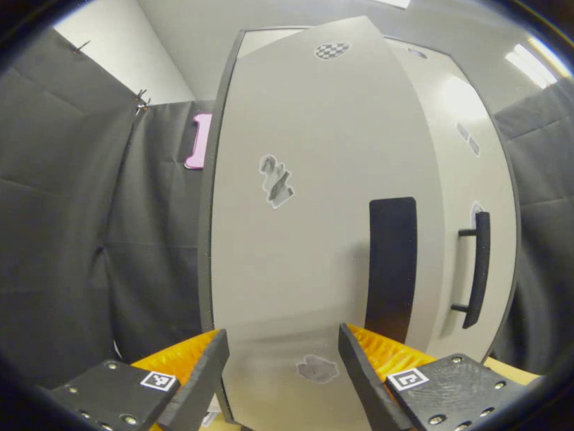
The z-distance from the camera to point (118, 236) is 816 millimetres.
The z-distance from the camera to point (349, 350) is 110 millimetres.
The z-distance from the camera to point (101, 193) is 766 millimetres.
